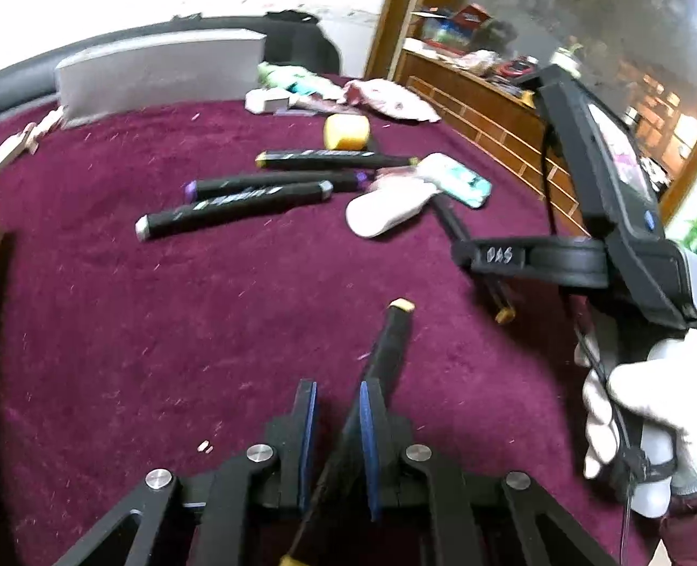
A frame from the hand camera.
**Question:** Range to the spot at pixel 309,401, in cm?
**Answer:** Somewhere near 9.8 centimeters.

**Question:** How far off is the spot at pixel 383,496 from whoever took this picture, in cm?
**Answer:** I'd say 6.2 centimeters.

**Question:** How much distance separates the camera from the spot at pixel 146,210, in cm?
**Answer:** 20.8 centimeters from the camera.

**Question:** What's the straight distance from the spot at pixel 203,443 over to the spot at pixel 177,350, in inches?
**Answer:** That's roughly 2.0 inches.

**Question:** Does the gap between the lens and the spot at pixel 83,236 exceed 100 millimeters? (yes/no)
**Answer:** yes

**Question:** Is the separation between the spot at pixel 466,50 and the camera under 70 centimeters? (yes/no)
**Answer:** no

